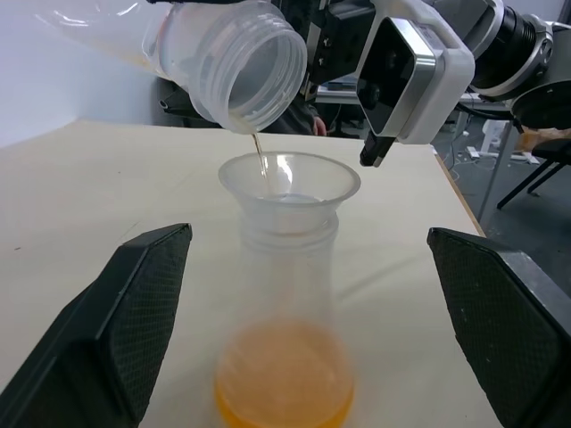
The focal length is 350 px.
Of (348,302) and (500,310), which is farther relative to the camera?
(348,302)

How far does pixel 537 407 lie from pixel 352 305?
228mm

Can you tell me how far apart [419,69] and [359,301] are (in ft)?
0.666

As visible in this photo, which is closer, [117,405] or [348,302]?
[117,405]

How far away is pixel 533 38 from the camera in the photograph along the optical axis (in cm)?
23.9

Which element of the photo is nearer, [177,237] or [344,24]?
[177,237]

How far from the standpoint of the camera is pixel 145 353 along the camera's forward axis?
69 millimetres

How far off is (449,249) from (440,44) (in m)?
0.087

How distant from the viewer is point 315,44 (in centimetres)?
16.6

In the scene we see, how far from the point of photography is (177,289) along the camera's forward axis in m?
0.089

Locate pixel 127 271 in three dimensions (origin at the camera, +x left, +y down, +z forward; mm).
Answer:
(30, 11, 66)

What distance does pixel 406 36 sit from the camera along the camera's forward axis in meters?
0.135

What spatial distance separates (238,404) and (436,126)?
18.3 cm

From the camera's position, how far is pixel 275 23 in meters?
0.151

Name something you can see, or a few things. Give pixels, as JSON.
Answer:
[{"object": "bottle", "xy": [285, 303]}, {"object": "funnel", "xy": [289, 186]}]

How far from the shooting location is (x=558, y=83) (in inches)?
9.50

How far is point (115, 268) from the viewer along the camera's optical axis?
0.219 feet

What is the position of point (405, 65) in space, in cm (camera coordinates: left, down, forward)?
(-4.7, -5.8, 13.4)
